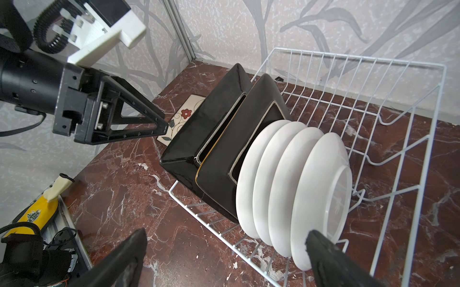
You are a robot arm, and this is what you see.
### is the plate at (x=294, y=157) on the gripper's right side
Yes.

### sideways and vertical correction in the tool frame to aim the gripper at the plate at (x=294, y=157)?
Right 0.095 metres and down 0.022 metres.

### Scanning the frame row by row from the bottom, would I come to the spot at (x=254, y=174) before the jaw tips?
No.

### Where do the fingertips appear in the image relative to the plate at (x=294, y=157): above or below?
Below.

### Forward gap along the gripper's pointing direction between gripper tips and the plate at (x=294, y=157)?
0.120 metres.

